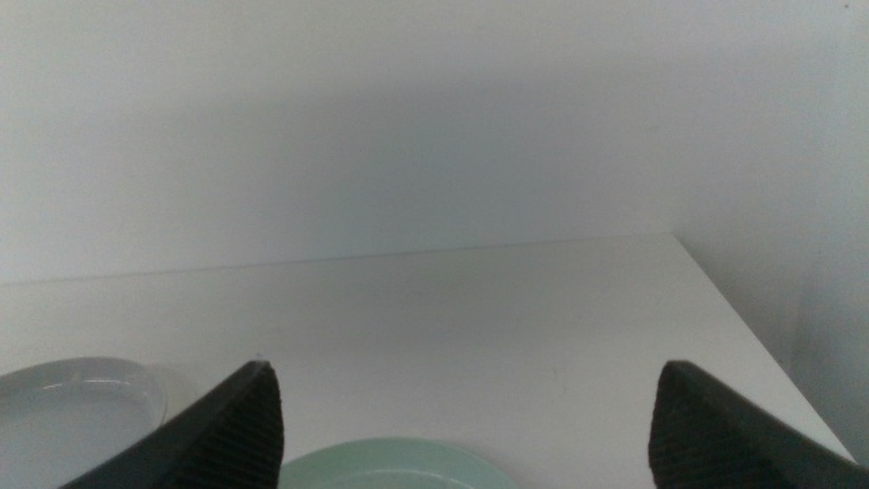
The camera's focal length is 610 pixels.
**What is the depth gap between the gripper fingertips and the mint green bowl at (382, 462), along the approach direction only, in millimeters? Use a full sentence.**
Depth-wise, along the approach, the mint green bowl lies in front of the fingers by 192 mm.

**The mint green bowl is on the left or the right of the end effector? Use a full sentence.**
The lateral correction needed for the mint green bowl is to the left.

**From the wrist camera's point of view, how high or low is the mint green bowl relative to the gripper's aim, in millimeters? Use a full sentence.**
In the end effector frame, the vertical misalignment between the approach axis and the mint green bowl is 169 mm down.

